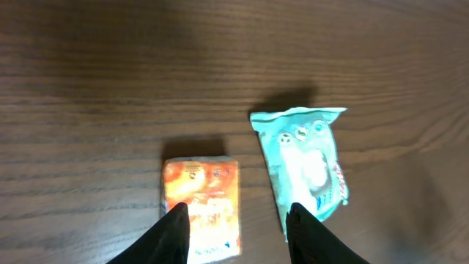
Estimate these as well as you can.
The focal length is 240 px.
1. Gripper shoves the teal packet located at (304, 168) sideways, camera view: which way does it go, left or right?
A: right B: left
A
2. If the gripper moved sideways into the teal packet located at (304, 168), which side of the gripper, right or left, would trail behind the contact, as the camera sees it?
A: left B: right
A
